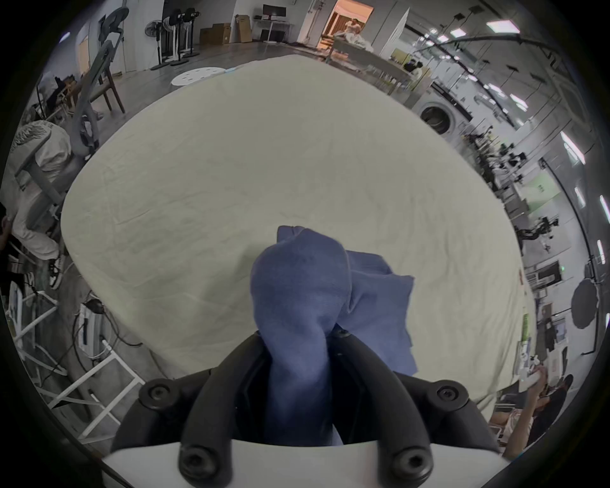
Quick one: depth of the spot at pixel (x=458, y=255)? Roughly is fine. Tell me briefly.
The camera is 31 cm from the spot at pixel (x=458, y=255).
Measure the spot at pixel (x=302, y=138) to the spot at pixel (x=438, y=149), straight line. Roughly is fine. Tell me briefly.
Close to 64 cm.
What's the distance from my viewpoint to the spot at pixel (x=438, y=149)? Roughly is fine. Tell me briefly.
Close to 54 cm.
